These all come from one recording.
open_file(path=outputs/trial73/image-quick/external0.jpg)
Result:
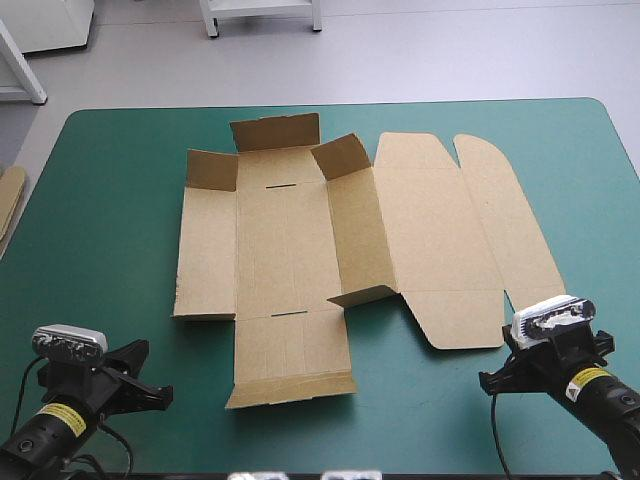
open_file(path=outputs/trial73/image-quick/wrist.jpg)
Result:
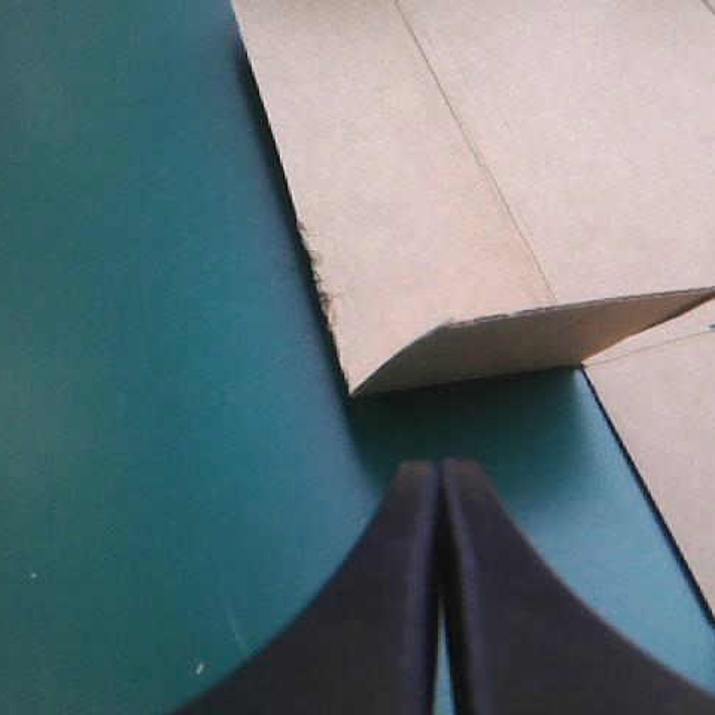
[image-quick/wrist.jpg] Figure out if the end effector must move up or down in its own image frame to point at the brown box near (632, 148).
up

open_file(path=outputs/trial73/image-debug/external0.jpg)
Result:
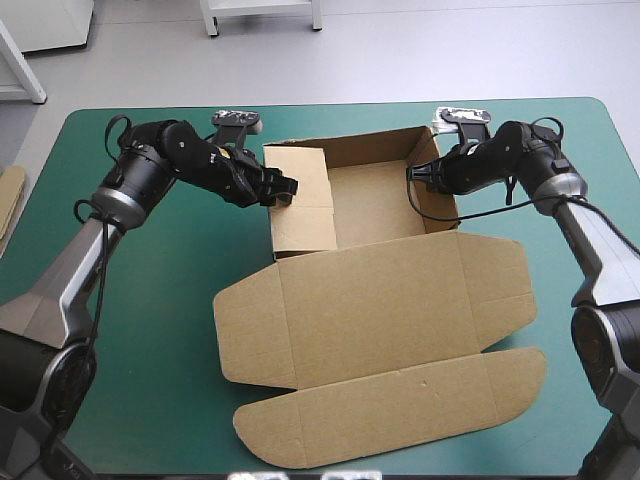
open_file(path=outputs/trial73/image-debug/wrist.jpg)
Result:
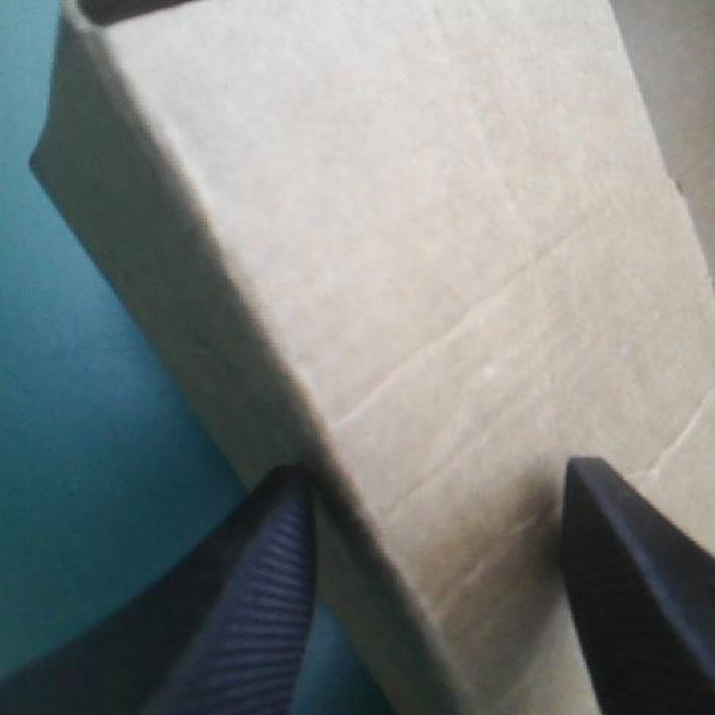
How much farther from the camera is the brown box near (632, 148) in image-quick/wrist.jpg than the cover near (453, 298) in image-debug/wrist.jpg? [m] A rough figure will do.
0.23

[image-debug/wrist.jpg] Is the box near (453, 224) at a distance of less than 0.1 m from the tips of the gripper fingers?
Yes

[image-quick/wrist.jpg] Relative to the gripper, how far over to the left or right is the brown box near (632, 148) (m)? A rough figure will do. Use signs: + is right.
0.09

